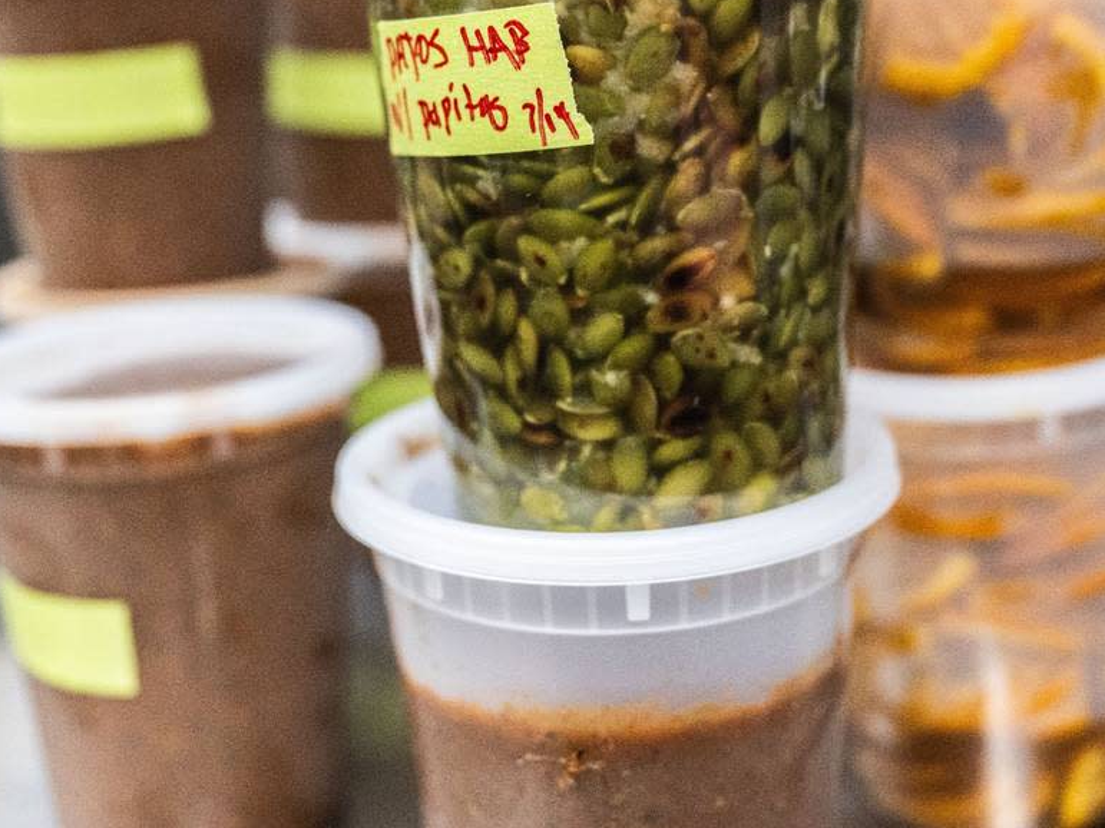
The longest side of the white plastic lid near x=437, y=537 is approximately 4.7 inches.
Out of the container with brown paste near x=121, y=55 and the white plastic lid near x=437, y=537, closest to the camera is the white plastic lid.
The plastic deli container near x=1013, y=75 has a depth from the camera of 18.3 inches.
